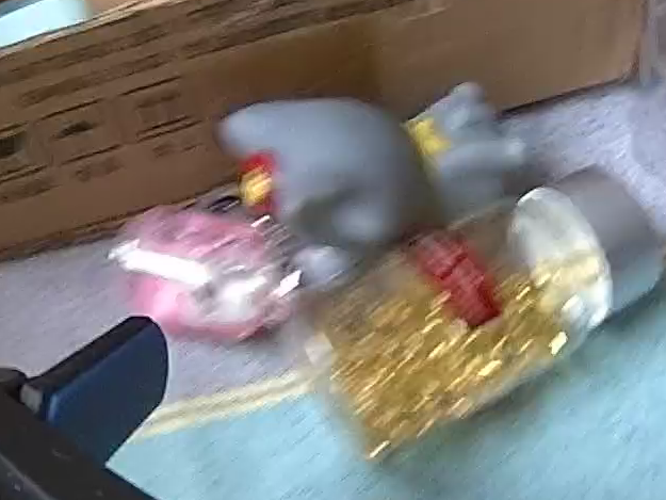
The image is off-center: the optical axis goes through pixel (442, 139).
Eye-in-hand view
**where is the grey figurine relative to the camera? answer as x, y, z in inches, using x right, y down, z forward.**
(-0.6, 0.3, 7.7)

**Tell me the x, y and z of the pink toy as seen from the camera, in inches, with x right, y down, z forward.**
(-2.3, 1.5, 7.9)

